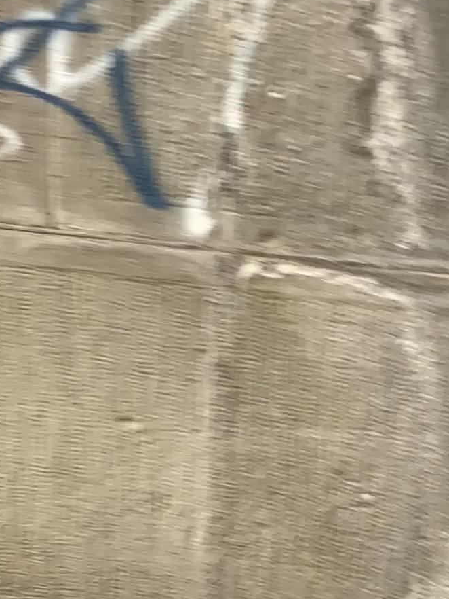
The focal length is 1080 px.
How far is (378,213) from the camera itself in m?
1.79

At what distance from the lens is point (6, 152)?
1984 millimetres

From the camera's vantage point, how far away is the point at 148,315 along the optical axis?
6.43 ft

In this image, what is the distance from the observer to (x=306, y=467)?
1.92 metres

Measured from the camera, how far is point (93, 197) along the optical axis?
195cm

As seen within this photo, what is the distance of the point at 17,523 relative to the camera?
84.6 inches

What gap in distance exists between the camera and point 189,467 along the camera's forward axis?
6.55ft

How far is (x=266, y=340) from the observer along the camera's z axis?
74.7 inches

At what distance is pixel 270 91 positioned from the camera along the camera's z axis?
1806 mm

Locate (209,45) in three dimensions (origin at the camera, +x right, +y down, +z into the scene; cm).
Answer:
(-2, -42, 182)
